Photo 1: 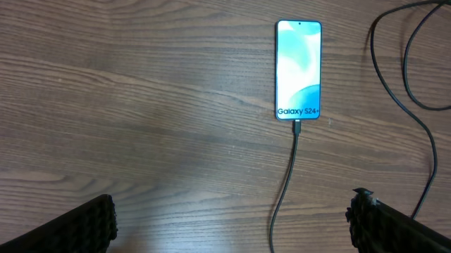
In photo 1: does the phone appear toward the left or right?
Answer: Right.
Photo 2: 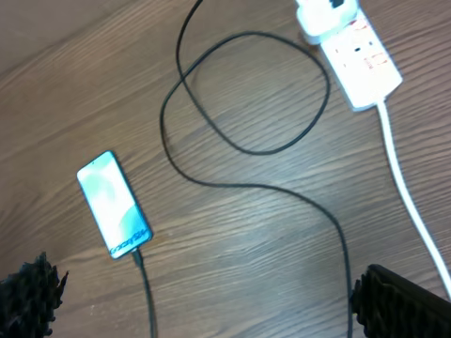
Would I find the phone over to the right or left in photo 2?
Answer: Left.
